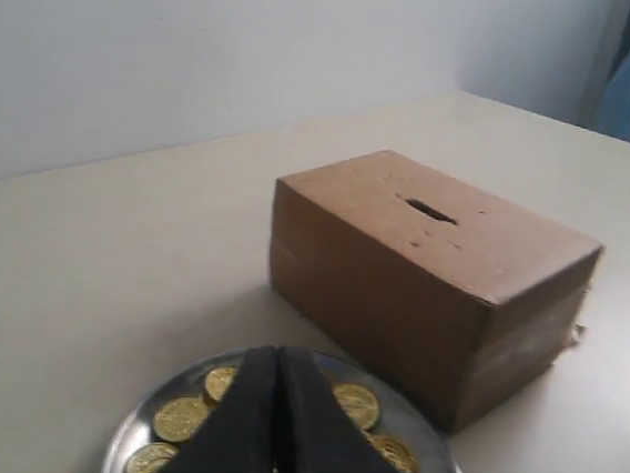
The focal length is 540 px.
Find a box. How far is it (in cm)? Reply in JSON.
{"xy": [451, 289], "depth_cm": 31.0}
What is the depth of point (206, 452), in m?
0.076
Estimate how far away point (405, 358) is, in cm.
35.8
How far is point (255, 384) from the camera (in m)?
0.096
